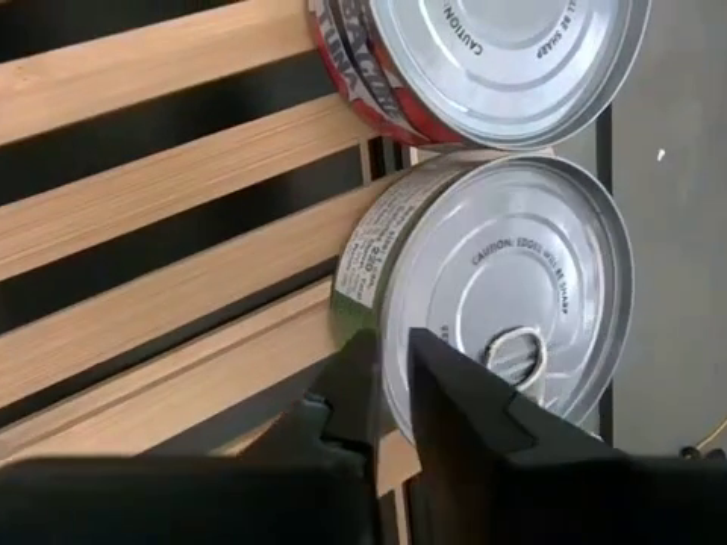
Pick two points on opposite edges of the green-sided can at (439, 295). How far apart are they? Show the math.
Physical size ≈ 9.2 cm
Endpoints: (332, 306), (633, 277)
Size in the image = √((633 - 332)² + (306 - 277)²) = 302 px
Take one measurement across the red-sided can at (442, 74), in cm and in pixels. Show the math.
Physical size ≈ 7.7 cm
Endpoints: (330, 74), (627, 74)
Size in the image = 627 - 330 = 297 px
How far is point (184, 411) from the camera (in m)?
0.129
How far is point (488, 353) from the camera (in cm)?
13.1
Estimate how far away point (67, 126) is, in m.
0.112
